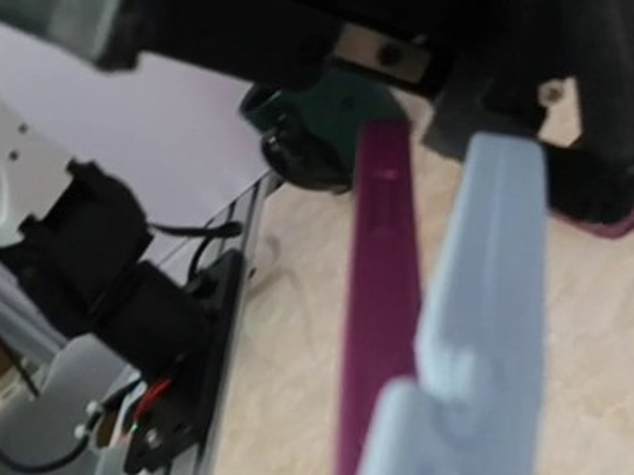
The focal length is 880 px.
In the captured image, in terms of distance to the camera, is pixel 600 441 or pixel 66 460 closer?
pixel 600 441

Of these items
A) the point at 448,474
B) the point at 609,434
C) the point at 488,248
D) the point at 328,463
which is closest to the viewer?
the point at 448,474

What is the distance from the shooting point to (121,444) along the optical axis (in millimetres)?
576

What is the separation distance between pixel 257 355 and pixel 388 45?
1.146ft

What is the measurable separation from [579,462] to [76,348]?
62.3 cm

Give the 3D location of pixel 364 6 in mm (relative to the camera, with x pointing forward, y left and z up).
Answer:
(188, -10, 50)

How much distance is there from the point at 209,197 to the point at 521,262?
28.79 inches

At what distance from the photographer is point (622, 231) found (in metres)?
0.344

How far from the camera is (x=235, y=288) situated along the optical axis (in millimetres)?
619

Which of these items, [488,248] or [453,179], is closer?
[488,248]

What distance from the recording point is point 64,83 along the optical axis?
0.748 metres

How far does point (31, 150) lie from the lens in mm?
510

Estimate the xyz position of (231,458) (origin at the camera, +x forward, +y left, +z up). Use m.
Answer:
(0.459, 0.046, -0.117)

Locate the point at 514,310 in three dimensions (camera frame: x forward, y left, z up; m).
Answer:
(0.080, -0.018, -0.007)

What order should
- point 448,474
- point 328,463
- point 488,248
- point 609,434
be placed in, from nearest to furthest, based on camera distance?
point 448,474, point 488,248, point 609,434, point 328,463

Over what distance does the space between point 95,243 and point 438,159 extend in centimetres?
21.5

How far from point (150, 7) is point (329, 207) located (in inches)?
19.98

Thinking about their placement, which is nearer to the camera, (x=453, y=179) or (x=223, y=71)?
(x=223, y=71)

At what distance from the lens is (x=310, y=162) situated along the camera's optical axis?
1.887 feet

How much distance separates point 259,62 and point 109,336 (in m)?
0.399

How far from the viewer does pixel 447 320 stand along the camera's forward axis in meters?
0.076

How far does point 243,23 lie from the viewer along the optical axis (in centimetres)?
17.7

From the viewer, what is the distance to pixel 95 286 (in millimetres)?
527
